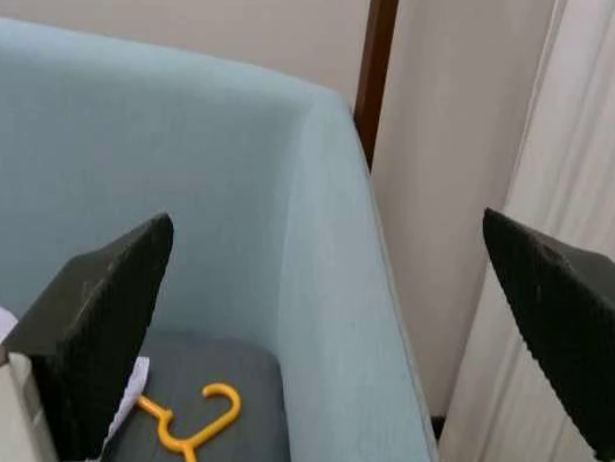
Q: how far between the point at (22, 43) and the point at (384, 32)
I need it in cm. Return JSON.
A: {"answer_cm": 59.5}
Q: between the point at (22, 43) and the point at (56, 342) which is further from camera
Return JSON.
A: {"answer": "point at (22, 43)"}
Q: How much depth separates the point at (8, 379) from the point at (384, 32)? I need it in cm. Return JSON.
A: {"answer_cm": 59.6}
Q: What's the distance to the point at (253, 147) from the camera position? I need it in cm. Return JSON.
A: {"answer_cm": 65.4}
